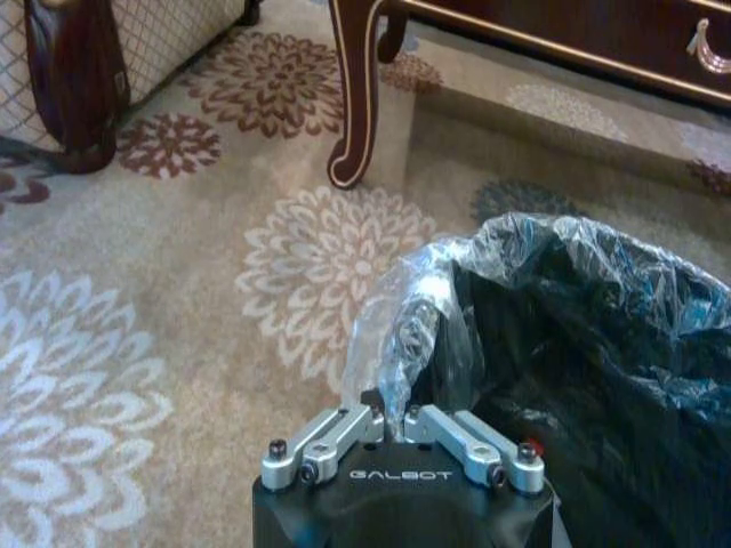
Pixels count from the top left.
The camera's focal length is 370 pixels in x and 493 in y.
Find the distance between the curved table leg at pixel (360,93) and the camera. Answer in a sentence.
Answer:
The curved table leg at pixel (360,93) sits about 719 mm away.
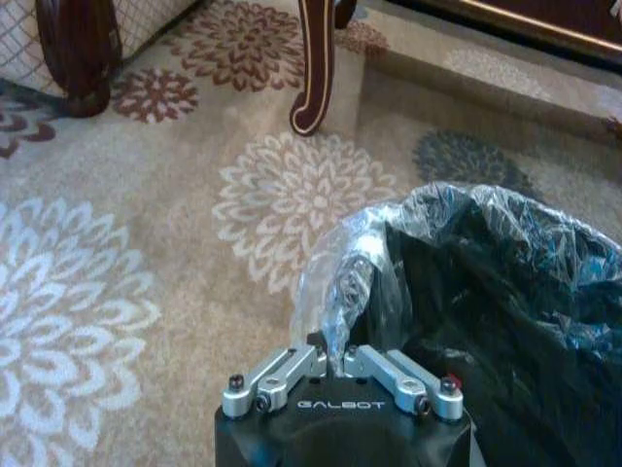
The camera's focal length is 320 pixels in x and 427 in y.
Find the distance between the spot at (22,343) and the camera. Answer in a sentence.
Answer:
The spot at (22,343) sits about 428 mm away.
